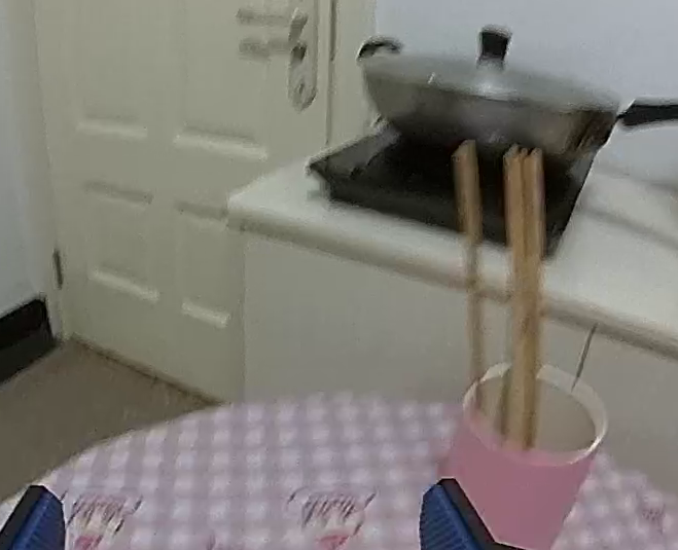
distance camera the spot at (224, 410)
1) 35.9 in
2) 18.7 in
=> 2)
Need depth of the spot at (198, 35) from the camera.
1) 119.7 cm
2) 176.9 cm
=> 1)
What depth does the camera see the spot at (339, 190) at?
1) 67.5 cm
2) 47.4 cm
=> 1)
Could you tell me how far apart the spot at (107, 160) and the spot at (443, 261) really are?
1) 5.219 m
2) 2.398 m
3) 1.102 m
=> 3)
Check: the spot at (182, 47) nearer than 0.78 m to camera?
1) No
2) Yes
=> 1)
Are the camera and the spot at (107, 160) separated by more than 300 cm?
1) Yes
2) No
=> 2)
